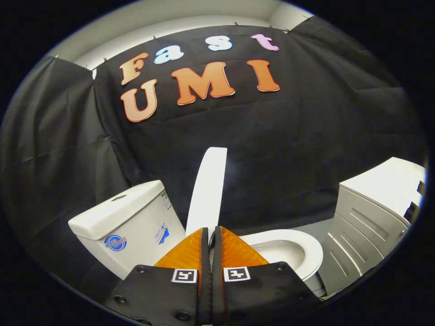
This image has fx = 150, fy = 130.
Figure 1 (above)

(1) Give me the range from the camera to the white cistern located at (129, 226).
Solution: Approx. 11.1 inches
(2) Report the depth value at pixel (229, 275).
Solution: Approx. 2.4 inches
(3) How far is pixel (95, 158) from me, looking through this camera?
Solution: Approx. 31.7 inches
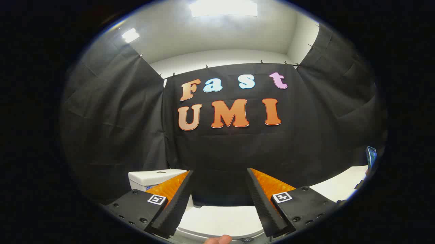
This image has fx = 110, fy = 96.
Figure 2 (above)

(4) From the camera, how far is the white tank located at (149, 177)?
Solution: Approx. 13.6 inches
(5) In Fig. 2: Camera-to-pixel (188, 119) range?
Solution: Approx. 49.5 inches
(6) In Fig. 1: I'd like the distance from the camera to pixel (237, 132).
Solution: Approx. 37.2 inches
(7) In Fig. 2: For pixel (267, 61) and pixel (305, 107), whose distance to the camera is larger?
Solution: Pixel (267, 61)
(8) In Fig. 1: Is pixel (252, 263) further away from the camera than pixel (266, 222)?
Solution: No
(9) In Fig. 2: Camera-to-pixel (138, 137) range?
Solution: Approx. 36.4 inches
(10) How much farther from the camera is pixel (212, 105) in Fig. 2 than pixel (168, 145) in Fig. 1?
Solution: 9.4 inches
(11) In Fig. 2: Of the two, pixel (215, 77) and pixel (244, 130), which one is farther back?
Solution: Pixel (215, 77)
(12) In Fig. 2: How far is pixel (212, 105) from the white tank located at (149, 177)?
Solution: Approx. 40.7 inches
